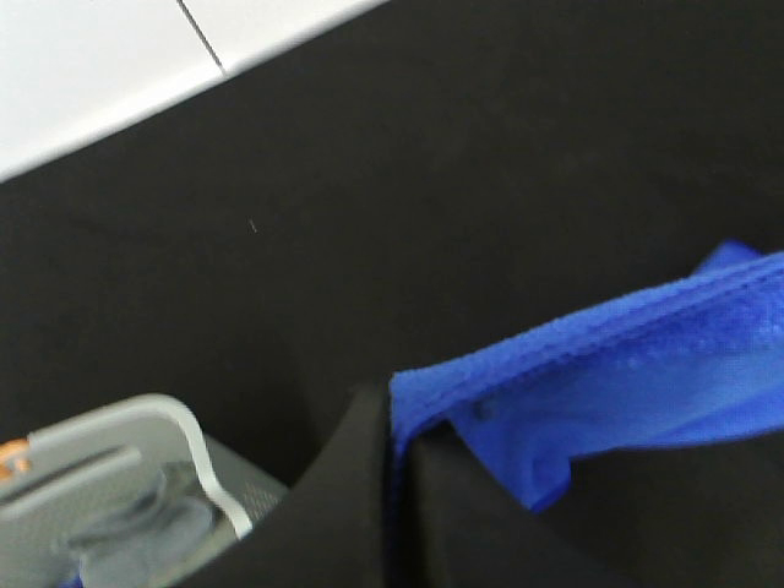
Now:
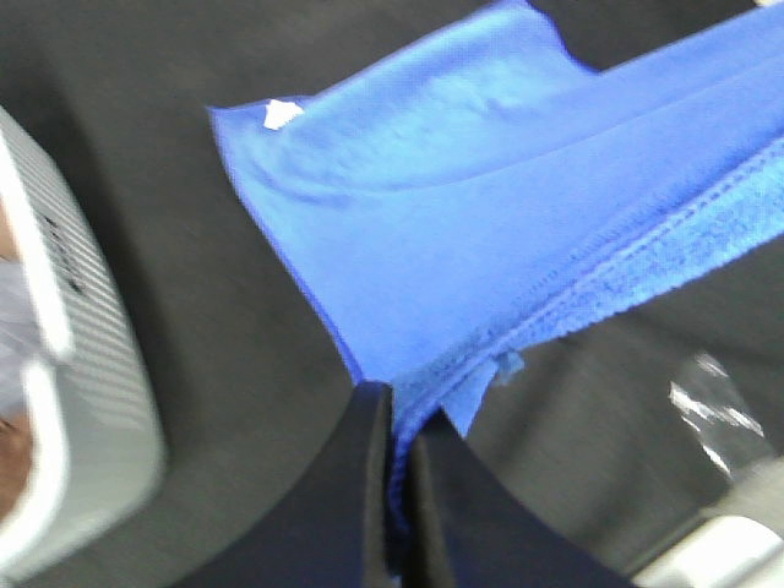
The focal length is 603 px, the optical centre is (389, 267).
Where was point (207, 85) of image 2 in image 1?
hidden
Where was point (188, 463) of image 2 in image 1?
out of view
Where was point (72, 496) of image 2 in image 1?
out of view
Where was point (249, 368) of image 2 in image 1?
out of view
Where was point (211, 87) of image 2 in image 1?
hidden
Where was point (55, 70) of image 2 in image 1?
[300, 404]
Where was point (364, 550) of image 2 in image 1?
on the gripper
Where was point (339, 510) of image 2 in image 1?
on the gripper
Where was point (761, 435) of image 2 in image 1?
out of view
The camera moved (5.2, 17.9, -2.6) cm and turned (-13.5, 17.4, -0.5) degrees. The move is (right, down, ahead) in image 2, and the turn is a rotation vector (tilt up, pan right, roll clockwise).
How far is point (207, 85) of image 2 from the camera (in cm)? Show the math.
In image 1: hidden, so can't triangulate
Estimated depth ≈ 56.1 cm
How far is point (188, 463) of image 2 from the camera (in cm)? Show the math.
In image 1: out of view, so can't triangulate
Estimated depth ≈ 46.4 cm
